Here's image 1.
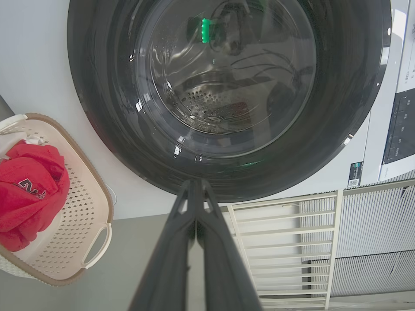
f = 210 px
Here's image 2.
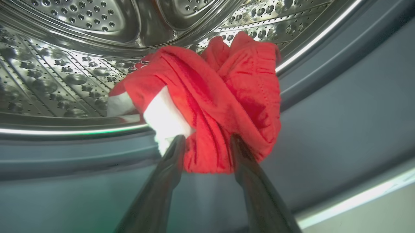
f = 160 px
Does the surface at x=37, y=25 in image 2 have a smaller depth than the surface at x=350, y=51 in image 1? Yes
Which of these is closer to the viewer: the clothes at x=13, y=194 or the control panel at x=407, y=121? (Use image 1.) The clothes
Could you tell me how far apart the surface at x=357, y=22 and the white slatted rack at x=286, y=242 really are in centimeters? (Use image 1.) 184.6 centimetres
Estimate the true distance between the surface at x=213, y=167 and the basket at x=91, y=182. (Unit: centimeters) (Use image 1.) 28.6 centimetres
